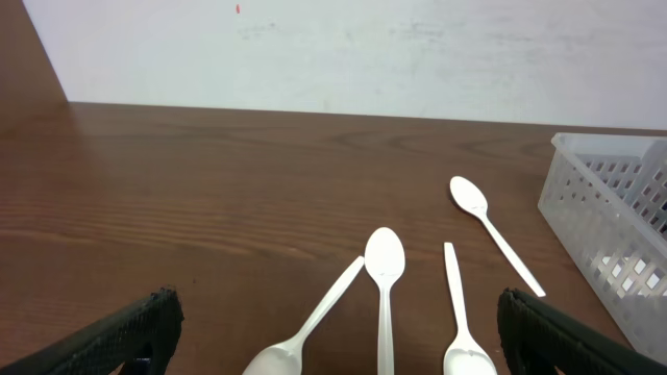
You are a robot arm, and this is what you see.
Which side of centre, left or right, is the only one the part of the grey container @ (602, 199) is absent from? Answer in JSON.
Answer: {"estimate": "left"}
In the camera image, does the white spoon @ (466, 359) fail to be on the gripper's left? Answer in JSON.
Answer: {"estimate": "yes"}
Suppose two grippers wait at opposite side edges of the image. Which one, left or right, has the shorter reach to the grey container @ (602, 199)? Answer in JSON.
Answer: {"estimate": "right"}
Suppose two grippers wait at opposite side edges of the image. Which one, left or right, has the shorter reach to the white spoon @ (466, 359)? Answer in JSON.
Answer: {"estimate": "right"}
